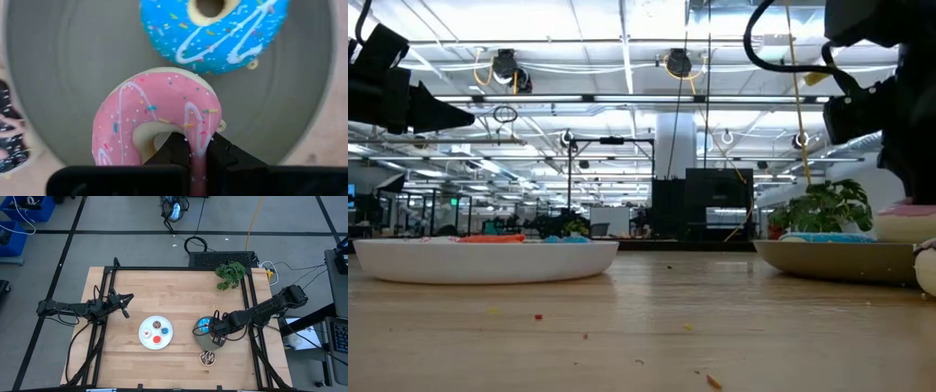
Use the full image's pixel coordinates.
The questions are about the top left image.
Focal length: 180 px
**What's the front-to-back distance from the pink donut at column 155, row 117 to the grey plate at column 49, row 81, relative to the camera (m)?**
The range offset of the grey plate at column 49, row 81 beyond the pink donut at column 155, row 117 is 0.04 metres.

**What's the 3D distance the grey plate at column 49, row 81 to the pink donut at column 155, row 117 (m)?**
The grey plate at column 49, row 81 and the pink donut at column 155, row 117 are 0.09 metres apart.

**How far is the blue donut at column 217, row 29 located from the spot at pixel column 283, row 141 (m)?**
A string stretched from the blue donut at column 217, row 29 to the spot at pixel column 283, row 141 would measure 0.09 metres.

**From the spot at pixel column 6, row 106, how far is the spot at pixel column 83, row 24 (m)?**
The direct distance between the spot at pixel column 6, row 106 and the spot at pixel column 83, row 24 works out to 0.07 metres.

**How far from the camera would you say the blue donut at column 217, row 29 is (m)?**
Seen from the camera, the blue donut at column 217, row 29 lies at a depth of 0.09 metres.

